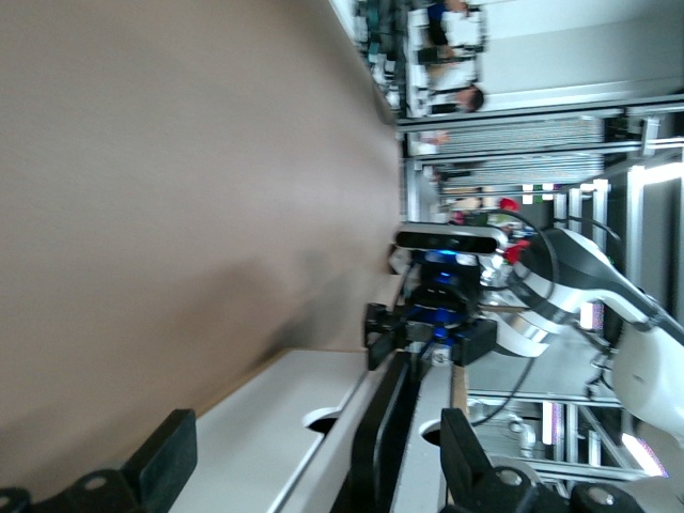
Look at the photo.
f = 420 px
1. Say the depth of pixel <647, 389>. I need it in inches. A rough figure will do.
23 in
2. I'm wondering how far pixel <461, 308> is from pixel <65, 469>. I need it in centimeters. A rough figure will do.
39 cm
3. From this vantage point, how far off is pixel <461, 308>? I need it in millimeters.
483 mm
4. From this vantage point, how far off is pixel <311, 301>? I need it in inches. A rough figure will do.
24 in
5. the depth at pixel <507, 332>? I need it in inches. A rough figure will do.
23 in
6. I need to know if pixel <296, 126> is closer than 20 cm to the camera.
no
